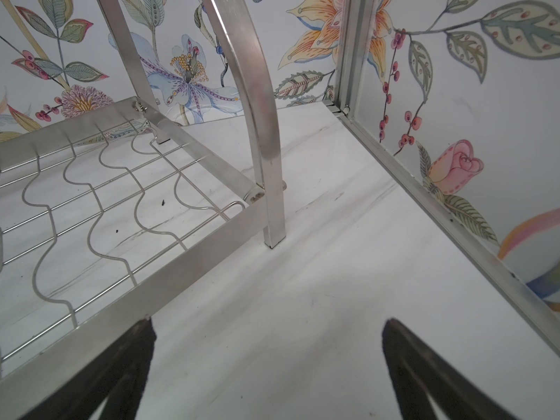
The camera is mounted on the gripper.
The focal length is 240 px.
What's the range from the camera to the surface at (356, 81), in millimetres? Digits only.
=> 436
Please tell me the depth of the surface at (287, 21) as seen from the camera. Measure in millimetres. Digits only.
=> 380
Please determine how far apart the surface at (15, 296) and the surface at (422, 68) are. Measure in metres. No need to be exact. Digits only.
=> 0.49
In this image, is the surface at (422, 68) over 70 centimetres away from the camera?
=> No
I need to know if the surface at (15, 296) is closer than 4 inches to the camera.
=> No
